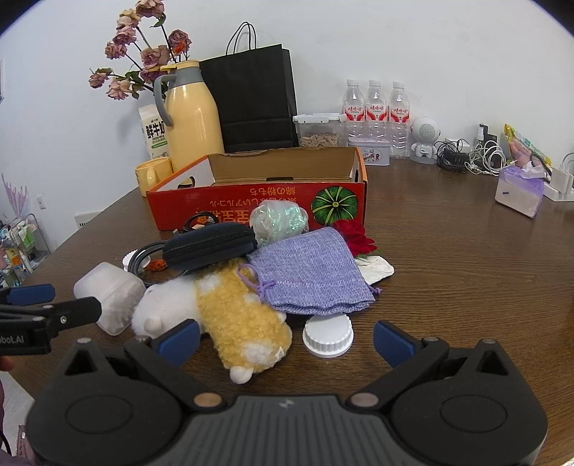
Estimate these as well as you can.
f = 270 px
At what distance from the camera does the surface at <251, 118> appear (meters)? 0.633
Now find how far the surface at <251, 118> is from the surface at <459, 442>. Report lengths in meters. 0.734
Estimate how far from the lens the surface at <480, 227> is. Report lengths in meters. 0.339
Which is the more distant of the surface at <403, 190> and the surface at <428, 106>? surface at <428, 106>
